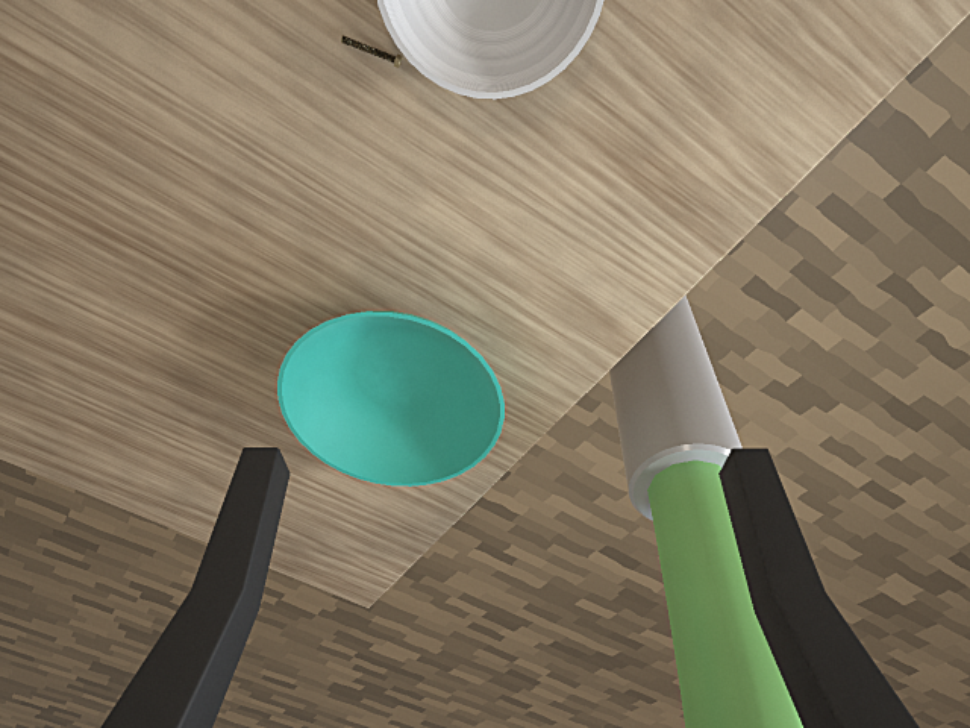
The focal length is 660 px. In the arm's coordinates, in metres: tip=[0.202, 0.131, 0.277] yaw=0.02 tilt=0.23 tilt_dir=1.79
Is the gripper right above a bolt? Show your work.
Bolt: pixel (372, 50)
Where the gripper would land: (519, 89)
Error right in the picture ≈ -0.076 m
Error up in the picture ≈ 0.020 m
Picture right, in the arm's axes = (cos(yaw), sin(yaw)) = (cos(0.02), sin(0.02)) = (1.000, 0.020)
Picture up, in the arm's axes = (-sin(yaw), cos(yaw)) = (-0.020, 1.000)
Move = error right × picture right + error up × picture up = -0.076 × (1.000, 0.020) + 0.020 × (-0.020, 1.000) = (-0.076, 0.018) m
Goal = tip + move = (0.202, 0.131) + (-0.076, 0.018) = (0.126, 0.149) m
Distance to move = √((-0.076)² + 0.018²) = 0.078 m
Lined up (within 0.02 m)? 0.078 ≥ 0.02, so no
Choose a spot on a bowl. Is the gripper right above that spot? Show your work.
Bowl: pixel (391, 398)
Where the gripper would land: (519, 89)
Error right in the picture ≈ -0.086 m
Error up in the picture ≈ -0.209 m
Picture right, in the arm's axes = (cos(yaw), sin(yaw)) = (cos(0.02), sin(0.02)) = (1.000, 0.020)
Picture up, in the arm's axes = (-sin(yaw), cos(yaw)) = (-0.020, 1.000)
Move = error right × picture right + error up × picture up = -0.086 × (1.000, 0.020) + (-0.209) × (-0.020, 1.000) = (-0.082, -0.211) m
Goal = tip + move = (0.202, 0.131) + (-0.082, -0.211) = (0.120, -0.080) m
Distance to move = √((-0.082)² + (-0.211)²) = 0.226 m
Lined up (within 0.02 m)? 0.226 ≥ 0.02, so no
